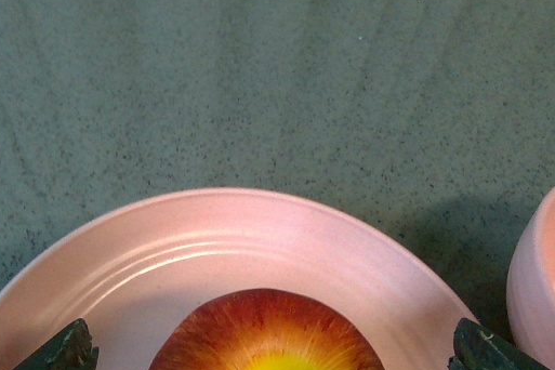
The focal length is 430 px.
1. To get the plate located at (131, 272) over to the bowl located at (540, 276), would it have to go right or left in the image?
right
2. Would the gripper's fingertips be short of the plate located at (131, 272) after a 40 mm push forward? Write 1 for yes and 0 for no.
1
3. Is 75 mm forward too far, in the sense that the gripper's fingertips would go past the bowl located at (540, 276)? Write 1 for yes and 0 for no.
1
